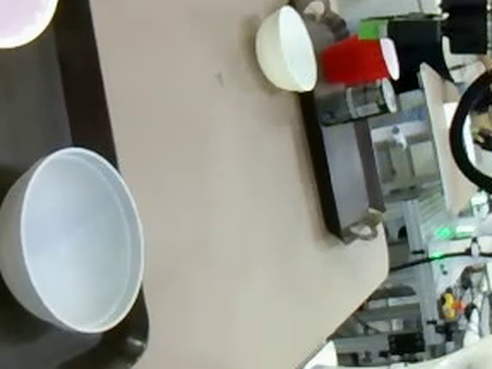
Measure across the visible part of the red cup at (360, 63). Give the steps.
True span ≈ 7.5 cm
Edges: (360, 38), (360, 84)
Span in the image = 84 - 38 = 46 px
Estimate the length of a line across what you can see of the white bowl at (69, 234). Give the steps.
True span ≈ 11.7 cm
Edges: (69, 148), (69, 330)
Span in the image = 330 - 148 = 182 px
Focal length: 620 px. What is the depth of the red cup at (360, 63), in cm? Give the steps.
Depth = focal length · true span / span in the image = 620 · 7.5 / 46 = 101.1 cm
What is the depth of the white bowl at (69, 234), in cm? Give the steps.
Depth = focal length · true span / span in the image = 620 · 11.7 / 182 = 39.9 cm
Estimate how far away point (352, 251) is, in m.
1.09
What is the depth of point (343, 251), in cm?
103.5
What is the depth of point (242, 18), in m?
0.82
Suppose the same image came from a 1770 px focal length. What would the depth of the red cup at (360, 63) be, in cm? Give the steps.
Depth = focal length · true span / span in the image = 1770 · 7.5 / 46 = 288.6 cm
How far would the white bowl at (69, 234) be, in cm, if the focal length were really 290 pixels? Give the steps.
Depth = focal length · true span / span in the image = 290 · 11.7 / 182 = 18.6 cm
